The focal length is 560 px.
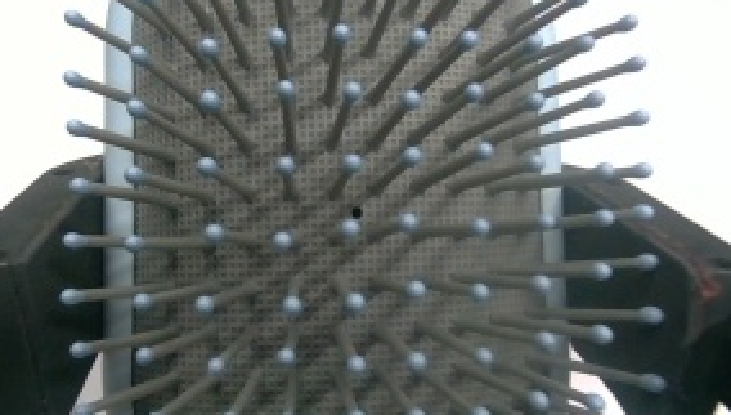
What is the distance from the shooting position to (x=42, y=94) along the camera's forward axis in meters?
0.21

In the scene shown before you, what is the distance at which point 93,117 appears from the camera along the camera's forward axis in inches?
8.16

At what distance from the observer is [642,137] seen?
0.25 m

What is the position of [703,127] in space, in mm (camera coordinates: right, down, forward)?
(144, -34, 257)

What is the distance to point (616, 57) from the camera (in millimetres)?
275

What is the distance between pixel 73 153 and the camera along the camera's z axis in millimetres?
195

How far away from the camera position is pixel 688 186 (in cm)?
23.5

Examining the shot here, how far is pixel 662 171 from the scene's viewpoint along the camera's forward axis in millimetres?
238

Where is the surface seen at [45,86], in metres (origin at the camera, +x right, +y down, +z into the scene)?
(-0.127, -0.048, 0.212)

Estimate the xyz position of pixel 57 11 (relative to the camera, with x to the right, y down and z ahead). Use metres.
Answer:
(-0.136, -0.087, 0.238)

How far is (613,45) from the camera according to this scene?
0.922 feet

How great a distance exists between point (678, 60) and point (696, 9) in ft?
0.16

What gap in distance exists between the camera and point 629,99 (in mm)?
260
